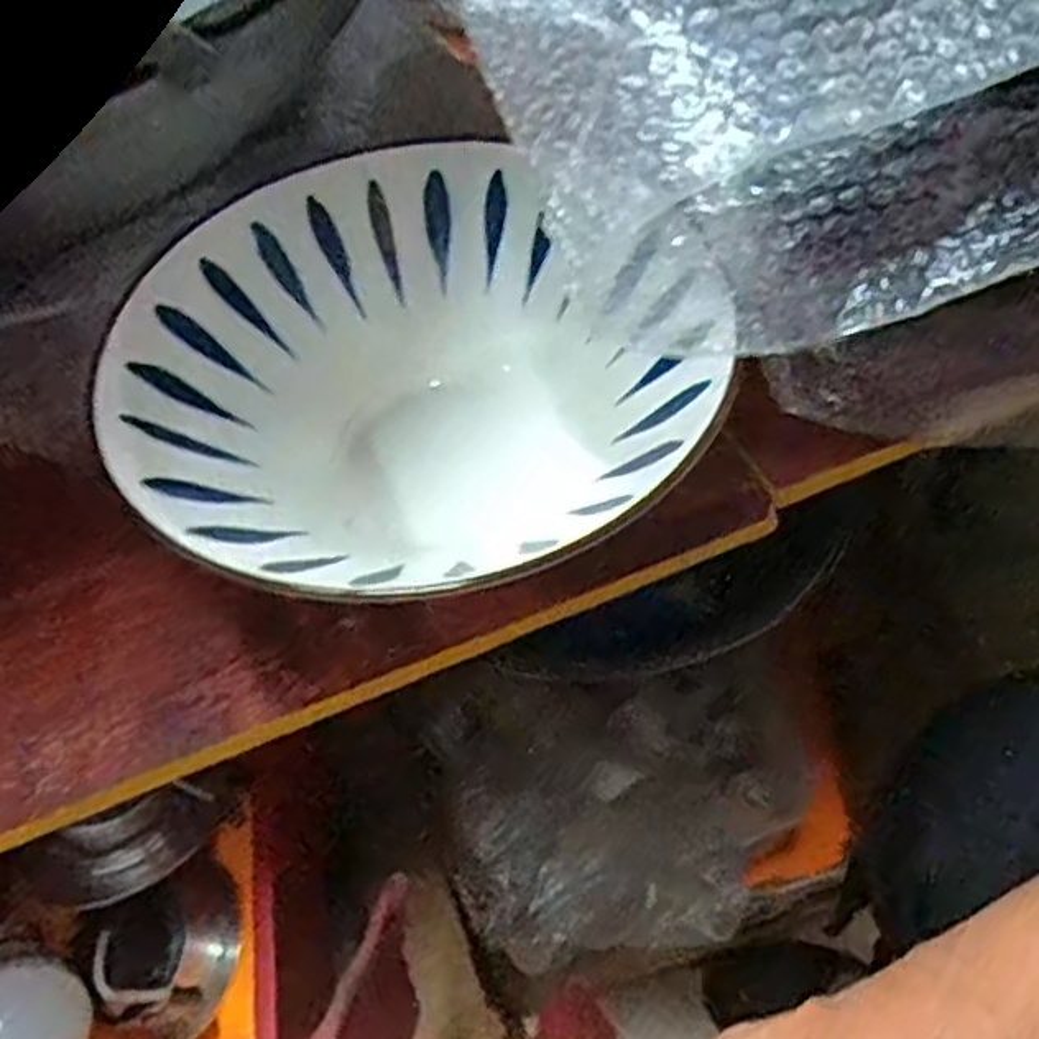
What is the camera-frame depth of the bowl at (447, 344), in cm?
32.0
